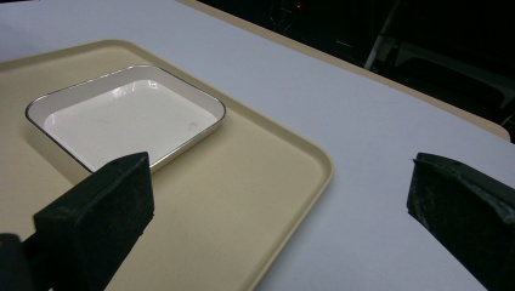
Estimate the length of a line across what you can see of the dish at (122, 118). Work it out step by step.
Real span ≈ 15.9 cm
Opposite edges: (60, 145), (210, 96)
Span in the image = √((210 - 60)² + (145 - 96)²) = 158 px
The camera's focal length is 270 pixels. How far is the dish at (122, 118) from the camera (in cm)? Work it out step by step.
Distance from the camera = focal length · real span / span in the image = 270 · 15.9 / 158 = 27.2 cm
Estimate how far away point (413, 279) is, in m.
0.20
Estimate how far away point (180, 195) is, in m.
0.22
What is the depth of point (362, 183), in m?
0.27
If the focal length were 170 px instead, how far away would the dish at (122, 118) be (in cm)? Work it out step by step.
Distance from the camera = focal length · real span / span in the image = 170 · 15.9 / 158 = 17.1 cm
